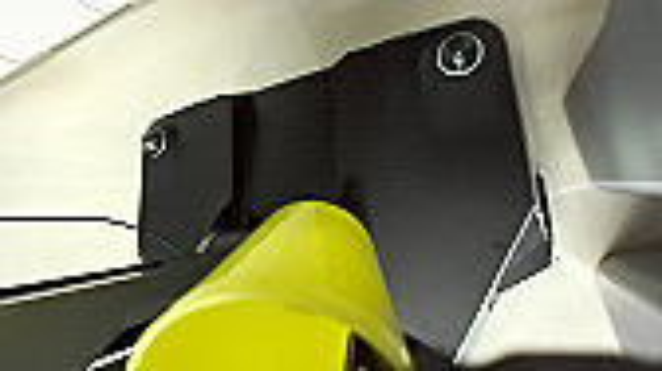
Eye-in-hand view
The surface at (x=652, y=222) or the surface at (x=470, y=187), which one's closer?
The surface at (x=470, y=187)
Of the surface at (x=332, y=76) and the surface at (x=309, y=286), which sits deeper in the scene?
The surface at (x=332, y=76)
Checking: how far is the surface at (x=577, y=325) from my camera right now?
61.1 cm
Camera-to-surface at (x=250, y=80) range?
92.4 cm
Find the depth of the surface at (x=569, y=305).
61.6 cm
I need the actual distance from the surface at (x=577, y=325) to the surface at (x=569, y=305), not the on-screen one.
3.4 cm
